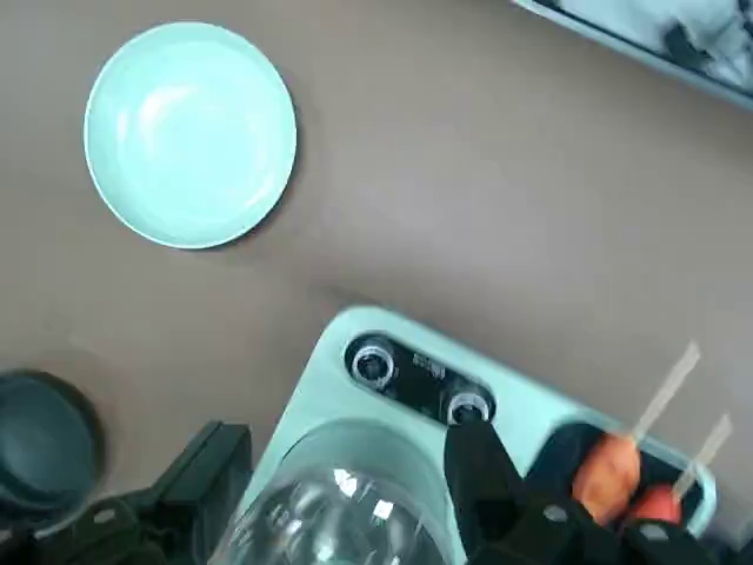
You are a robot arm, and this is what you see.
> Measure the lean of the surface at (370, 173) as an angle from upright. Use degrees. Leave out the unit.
90
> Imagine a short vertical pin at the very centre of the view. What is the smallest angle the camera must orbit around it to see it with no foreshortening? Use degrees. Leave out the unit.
83
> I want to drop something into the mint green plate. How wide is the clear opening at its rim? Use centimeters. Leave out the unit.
18.7
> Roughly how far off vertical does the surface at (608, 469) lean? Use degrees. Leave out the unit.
64
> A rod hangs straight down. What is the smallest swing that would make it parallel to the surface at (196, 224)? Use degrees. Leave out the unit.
67
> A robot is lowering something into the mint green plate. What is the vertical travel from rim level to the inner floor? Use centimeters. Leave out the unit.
1.6
